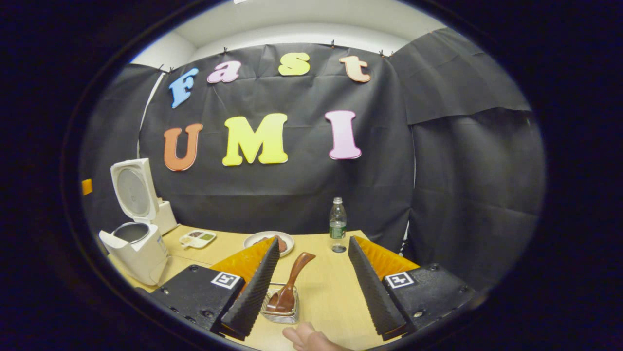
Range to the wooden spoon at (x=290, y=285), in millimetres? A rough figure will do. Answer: 226
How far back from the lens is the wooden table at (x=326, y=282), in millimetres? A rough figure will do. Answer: 332
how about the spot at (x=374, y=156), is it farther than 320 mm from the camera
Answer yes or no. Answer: yes
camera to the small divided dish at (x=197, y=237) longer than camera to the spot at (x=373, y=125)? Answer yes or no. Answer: no
